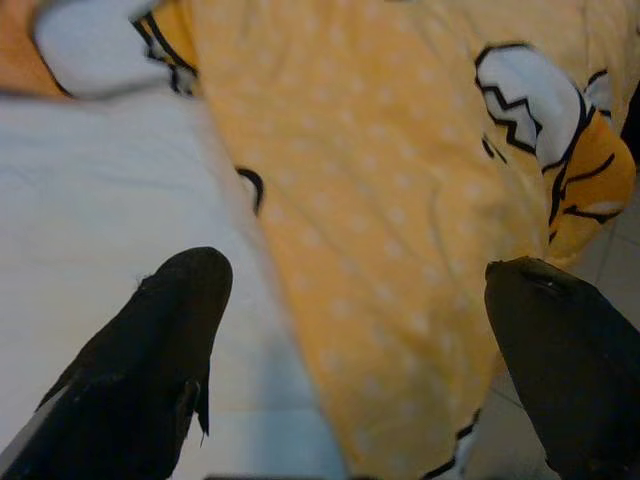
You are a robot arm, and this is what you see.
the point at (550, 163) depth beyond the point at (312, 340) ... 12 centimetres
the point at (195, 220) depth beyond the point at (374, 362) ... 5 centimetres
the point at (434, 142) depth beyond the point at (441, 424) ... 4 centimetres
